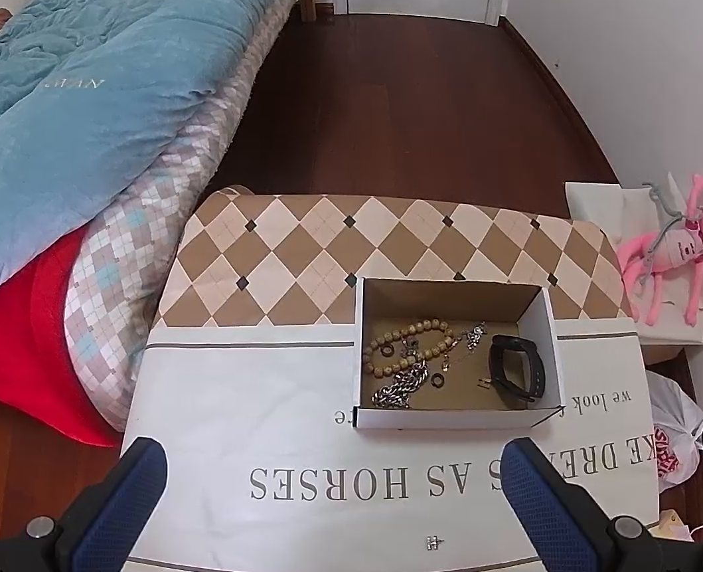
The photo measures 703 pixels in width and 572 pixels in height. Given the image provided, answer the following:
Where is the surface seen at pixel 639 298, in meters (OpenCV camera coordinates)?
(0.637, 0.012, 0.737)

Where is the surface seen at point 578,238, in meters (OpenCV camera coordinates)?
(0.306, -0.069, 0.488)

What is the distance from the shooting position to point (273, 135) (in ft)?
4.289

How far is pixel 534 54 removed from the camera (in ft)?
5.284

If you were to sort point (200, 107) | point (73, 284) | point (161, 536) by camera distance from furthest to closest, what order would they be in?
point (200, 107) → point (73, 284) → point (161, 536)

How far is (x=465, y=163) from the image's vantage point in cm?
124.4

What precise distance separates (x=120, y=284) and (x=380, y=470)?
1.184ft

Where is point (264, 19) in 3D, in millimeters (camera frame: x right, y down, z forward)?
(-223, -730, 919)

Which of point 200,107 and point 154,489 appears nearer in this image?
point 154,489

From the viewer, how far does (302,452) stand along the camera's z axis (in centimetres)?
34.8

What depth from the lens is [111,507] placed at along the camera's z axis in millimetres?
70

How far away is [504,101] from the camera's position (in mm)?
1472

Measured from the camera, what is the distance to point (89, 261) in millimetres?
418

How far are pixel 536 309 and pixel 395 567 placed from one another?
0.899 ft

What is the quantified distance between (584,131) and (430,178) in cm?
70.2

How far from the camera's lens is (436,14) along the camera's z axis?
1945 millimetres

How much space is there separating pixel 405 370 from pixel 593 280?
0.918ft

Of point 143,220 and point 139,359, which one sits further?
point 143,220

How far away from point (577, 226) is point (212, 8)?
71.4 cm

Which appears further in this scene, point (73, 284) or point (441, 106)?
point (441, 106)

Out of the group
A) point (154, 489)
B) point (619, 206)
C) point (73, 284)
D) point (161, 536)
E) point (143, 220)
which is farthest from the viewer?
point (619, 206)

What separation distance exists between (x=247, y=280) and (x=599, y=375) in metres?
0.413

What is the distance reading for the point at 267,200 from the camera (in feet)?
1.679
